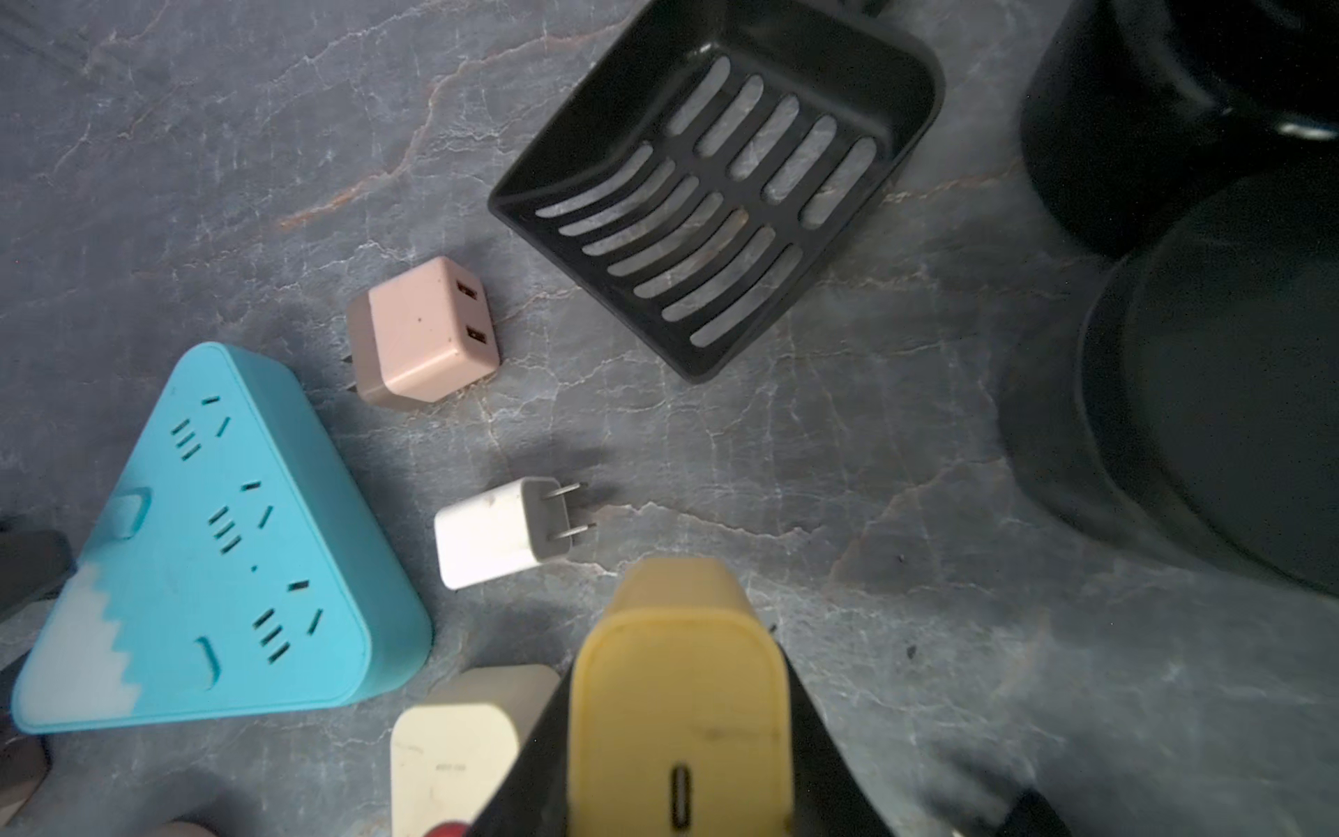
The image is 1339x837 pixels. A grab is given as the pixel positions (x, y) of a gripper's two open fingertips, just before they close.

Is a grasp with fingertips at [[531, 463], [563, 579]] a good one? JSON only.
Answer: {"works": true}

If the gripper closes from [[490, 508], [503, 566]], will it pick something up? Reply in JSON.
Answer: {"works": false, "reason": "too_narrow"}

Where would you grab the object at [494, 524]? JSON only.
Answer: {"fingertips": [[503, 461], [529, 605]]}

